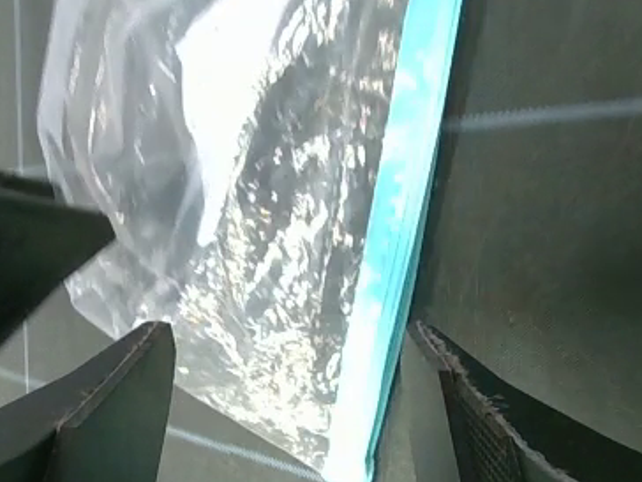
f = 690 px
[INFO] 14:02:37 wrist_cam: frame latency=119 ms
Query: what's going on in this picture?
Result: A close-up from a gripper camera shows a crinkled see-through bag with a blue edge between dark fingers, over a dark surface marked with pale lines.
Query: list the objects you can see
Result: A clear plastic bag with a blue strip along one edge, dark gripper parts, and a dark surface with pale lines.
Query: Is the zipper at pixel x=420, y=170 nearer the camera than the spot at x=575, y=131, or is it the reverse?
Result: spot at x=575, y=131
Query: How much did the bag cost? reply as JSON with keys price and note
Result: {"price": null, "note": "can't tell the price from a photo"}
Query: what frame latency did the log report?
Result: 119 ms
